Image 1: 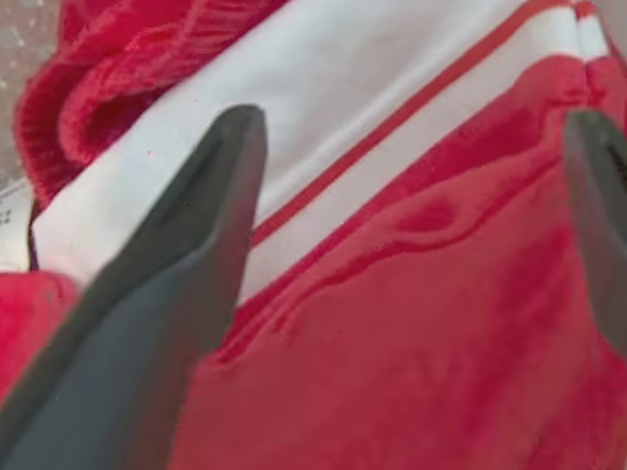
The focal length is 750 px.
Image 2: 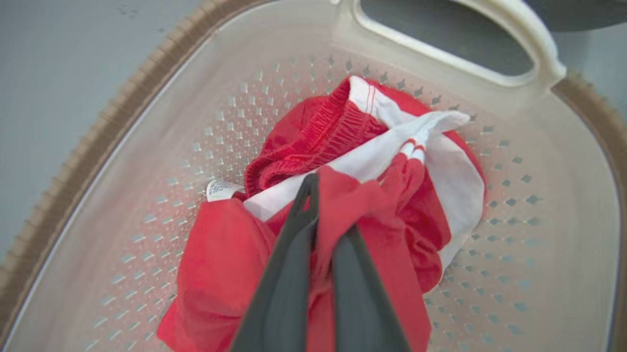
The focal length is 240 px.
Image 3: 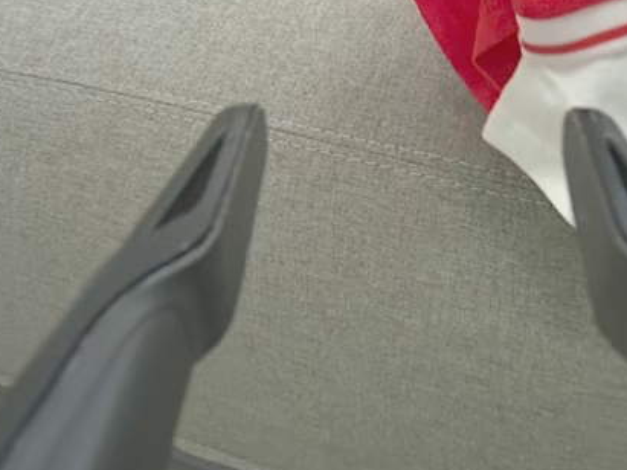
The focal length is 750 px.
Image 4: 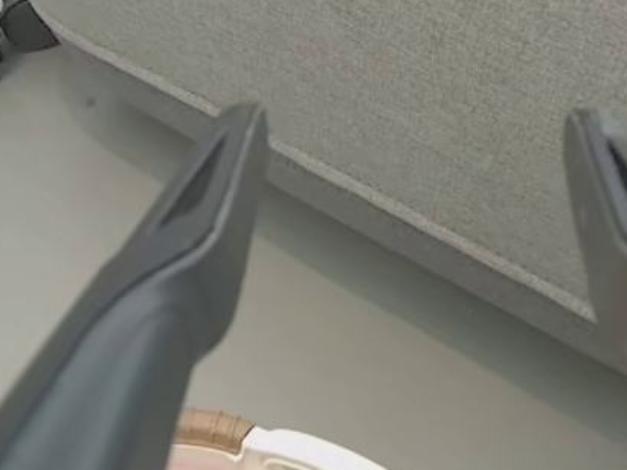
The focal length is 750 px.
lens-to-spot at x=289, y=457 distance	10 in
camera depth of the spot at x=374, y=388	18 in
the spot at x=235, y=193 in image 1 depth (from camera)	4 in
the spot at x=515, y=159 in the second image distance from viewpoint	6 in
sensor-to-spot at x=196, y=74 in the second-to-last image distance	13 in
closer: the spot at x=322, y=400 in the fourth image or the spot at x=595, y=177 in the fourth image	The spot at x=595, y=177 in the fourth image
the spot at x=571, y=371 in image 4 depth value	18 in
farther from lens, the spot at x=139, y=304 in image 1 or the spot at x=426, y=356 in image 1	The spot at x=426, y=356 in image 1
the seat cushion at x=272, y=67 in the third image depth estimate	13 in
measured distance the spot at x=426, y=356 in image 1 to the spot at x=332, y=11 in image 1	3 in
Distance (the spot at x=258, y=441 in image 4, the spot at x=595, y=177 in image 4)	8 in
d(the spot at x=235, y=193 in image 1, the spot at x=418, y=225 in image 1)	2 in
